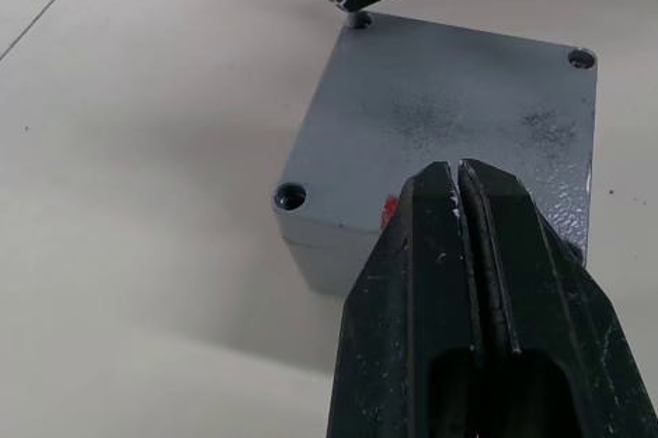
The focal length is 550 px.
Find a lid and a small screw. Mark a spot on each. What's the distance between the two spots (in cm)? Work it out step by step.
Lid: pixel (458, 117), depth ≈ 13.4 cm
Small screw: pixel (361, 17), depth ≈ 14.8 cm
Difference in the image plane ≈ 3.7 cm
Depth difference = 14.8 − 13.4 = 1.4 cm
Total distance = √(difference in the image plane² + depth difference²) = √(3.7² + 1.4²) = 4.0 cm
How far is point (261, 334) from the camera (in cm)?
14.9
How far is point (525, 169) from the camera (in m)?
0.12
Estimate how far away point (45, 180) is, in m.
0.18
